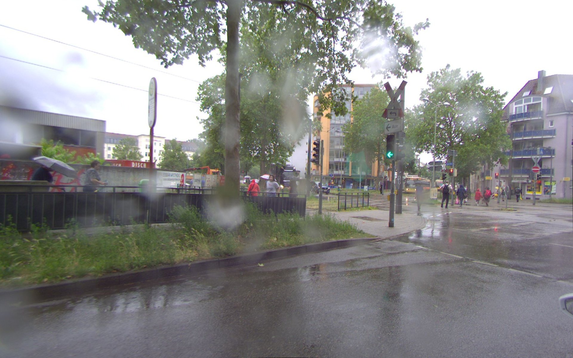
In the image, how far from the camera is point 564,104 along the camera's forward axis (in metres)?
41.5

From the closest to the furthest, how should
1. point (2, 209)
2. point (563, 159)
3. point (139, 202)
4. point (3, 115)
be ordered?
point (2, 209) → point (139, 202) → point (3, 115) → point (563, 159)

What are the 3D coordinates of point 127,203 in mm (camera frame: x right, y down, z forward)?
(-3734, 498, 6799)

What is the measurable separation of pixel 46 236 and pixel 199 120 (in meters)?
22.6

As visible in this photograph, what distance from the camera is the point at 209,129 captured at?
1095 inches

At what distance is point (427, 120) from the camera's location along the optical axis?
3608cm

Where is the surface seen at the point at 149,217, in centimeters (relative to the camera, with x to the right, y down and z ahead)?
(-334, 84, 709)

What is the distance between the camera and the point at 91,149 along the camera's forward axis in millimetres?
20189

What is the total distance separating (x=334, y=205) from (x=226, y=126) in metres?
11.3

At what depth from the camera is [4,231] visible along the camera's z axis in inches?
212

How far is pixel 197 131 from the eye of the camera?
28394 mm

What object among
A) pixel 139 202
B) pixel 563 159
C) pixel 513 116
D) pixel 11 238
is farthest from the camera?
pixel 513 116

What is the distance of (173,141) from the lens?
60.3 meters

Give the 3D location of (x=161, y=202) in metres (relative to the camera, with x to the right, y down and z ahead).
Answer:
(-3.15, 0.51, 7.29)

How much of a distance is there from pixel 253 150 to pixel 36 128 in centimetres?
2547

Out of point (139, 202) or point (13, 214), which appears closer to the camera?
point (13, 214)

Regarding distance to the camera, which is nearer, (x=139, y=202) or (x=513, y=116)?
(x=139, y=202)

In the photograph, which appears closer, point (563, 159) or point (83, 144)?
point (83, 144)

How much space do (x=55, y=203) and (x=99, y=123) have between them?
1736 centimetres

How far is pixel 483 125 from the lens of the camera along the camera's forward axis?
34.2m

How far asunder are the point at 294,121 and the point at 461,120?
19.8 meters

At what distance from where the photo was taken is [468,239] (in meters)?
8.15

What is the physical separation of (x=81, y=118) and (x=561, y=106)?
56978 millimetres
